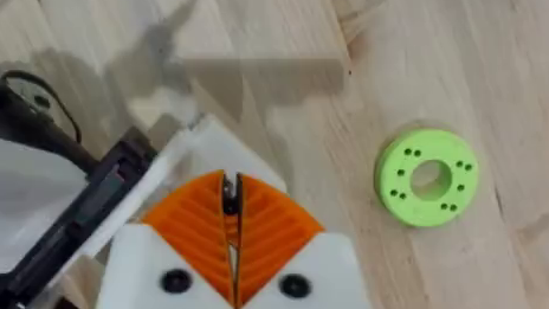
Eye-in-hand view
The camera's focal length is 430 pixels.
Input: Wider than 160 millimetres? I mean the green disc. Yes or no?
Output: no
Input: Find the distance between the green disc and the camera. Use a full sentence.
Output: The camera depth at the green disc is 387 millimetres.
